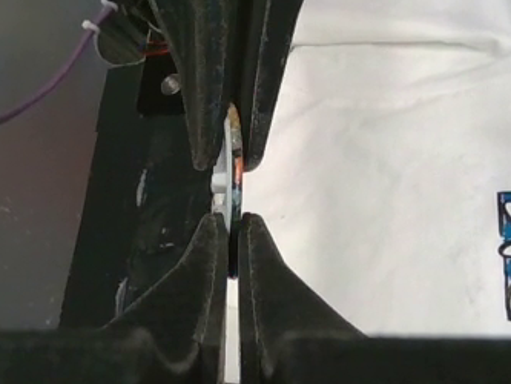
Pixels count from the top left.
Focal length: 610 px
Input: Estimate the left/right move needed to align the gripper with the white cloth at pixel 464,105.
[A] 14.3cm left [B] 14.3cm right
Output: B
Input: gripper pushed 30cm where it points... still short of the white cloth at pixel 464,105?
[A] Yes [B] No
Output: B
